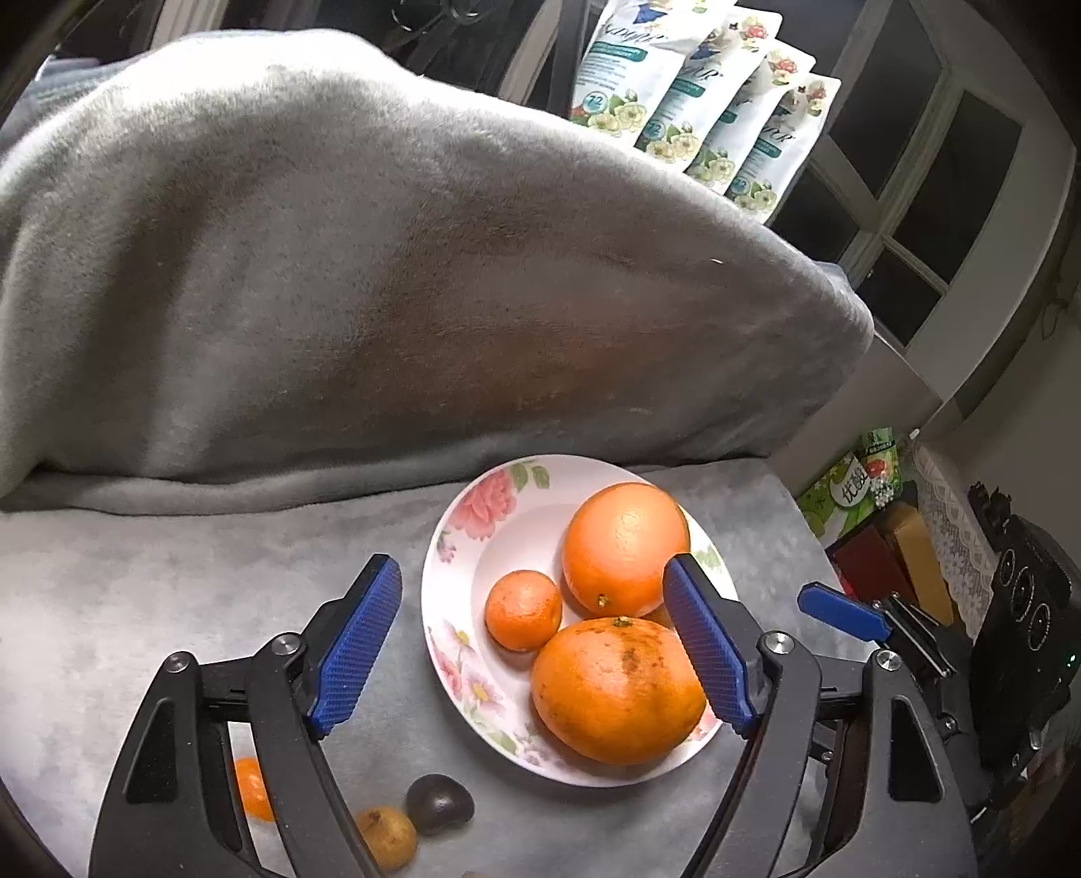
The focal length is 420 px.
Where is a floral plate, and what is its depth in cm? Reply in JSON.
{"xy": [459, 540], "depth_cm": 18.5}
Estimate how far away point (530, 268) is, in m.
0.15
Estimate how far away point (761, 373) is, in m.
0.27
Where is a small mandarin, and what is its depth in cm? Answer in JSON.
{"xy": [523, 610], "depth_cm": 16.5}
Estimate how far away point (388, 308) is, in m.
0.13
